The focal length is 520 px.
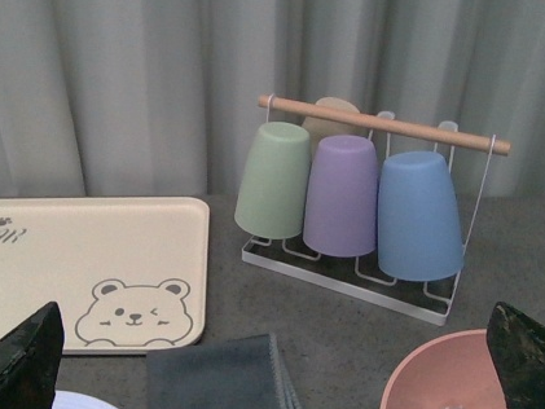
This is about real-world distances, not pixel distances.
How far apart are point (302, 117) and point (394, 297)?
21.9 cm

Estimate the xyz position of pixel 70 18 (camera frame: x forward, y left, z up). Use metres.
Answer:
(0.601, 0.245, 0.226)

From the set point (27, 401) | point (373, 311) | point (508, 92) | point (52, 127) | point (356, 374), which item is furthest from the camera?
point (508, 92)

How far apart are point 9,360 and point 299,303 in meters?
0.481

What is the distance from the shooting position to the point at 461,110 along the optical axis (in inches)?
29.39

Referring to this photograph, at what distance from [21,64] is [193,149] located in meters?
0.244

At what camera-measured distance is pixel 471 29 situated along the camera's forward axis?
2.225ft

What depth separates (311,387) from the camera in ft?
1.489

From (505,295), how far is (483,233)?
12.2 cm

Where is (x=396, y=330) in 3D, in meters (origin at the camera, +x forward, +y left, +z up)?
(0.521, -0.121, -0.124)

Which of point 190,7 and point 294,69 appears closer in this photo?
point 190,7

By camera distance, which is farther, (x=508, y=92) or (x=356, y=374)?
(x=508, y=92)

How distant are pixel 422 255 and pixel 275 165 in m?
0.163

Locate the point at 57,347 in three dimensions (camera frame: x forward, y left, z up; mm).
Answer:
(94, 41, -27)

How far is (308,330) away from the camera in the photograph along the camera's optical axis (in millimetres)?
514

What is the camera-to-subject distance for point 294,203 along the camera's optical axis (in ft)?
1.758

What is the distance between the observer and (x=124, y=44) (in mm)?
608

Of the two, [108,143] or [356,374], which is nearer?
[356,374]

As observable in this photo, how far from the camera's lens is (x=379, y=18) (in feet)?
2.187

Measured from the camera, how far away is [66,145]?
676 mm

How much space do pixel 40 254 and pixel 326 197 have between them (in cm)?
34.9

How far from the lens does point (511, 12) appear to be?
671mm

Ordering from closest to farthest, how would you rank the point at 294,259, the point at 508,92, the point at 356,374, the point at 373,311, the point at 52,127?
the point at 356,374 → the point at 373,311 → the point at 294,259 → the point at 52,127 → the point at 508,92
